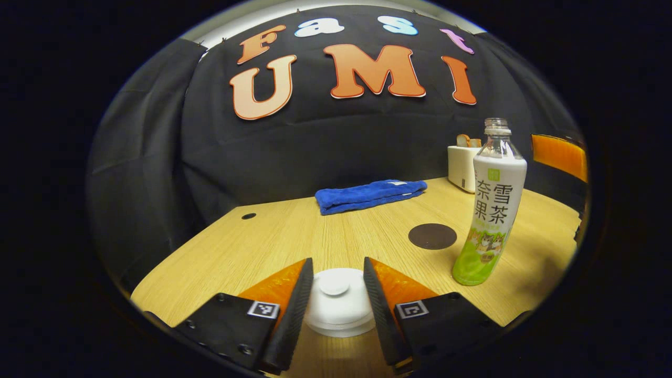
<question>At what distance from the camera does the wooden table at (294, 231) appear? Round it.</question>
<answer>Approximately 0.43 m</answer>
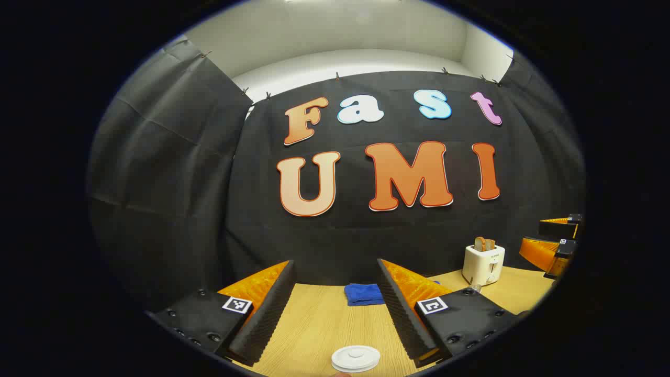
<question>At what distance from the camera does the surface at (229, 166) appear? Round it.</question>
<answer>Approximately 0.86 m</answer>
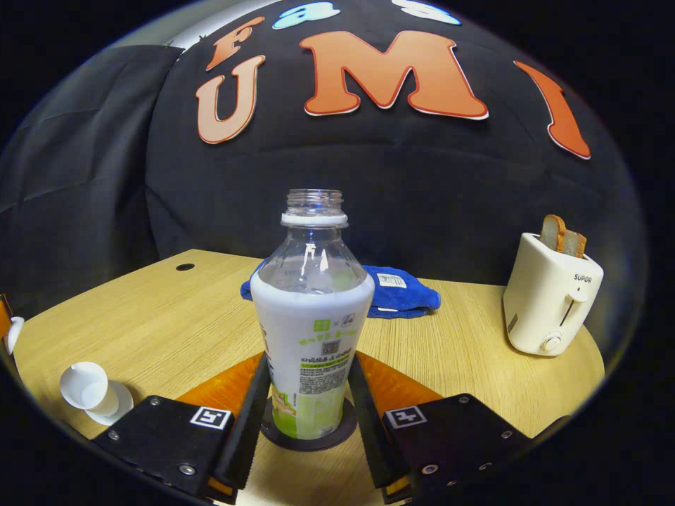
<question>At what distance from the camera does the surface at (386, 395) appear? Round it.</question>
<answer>Approximately 0.08 m</answer>
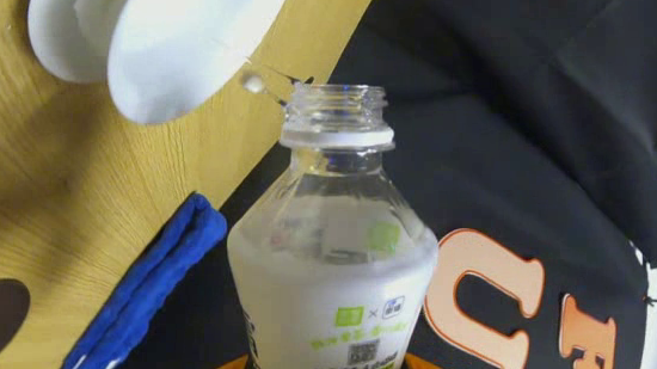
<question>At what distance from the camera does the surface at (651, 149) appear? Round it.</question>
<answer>Approximately 0.80 m</answer>
